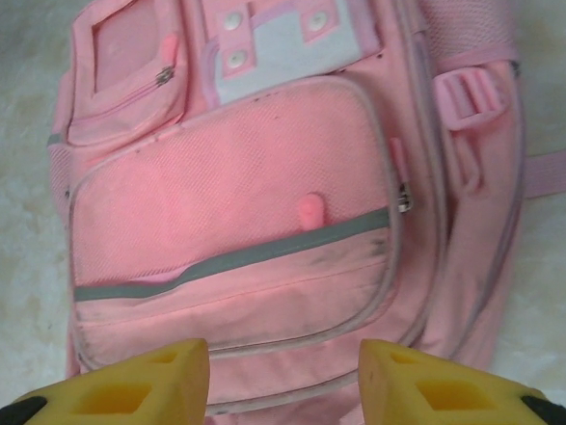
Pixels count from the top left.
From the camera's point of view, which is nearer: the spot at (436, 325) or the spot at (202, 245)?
the spot at (436, 325)
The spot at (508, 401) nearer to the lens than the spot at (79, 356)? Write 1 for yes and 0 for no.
1
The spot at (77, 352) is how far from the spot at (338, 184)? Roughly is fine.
0.19 m
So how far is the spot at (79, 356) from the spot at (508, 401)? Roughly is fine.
0.25 m
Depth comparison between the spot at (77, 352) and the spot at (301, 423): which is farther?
the spot at (77, 352)
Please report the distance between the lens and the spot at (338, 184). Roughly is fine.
0.21 m
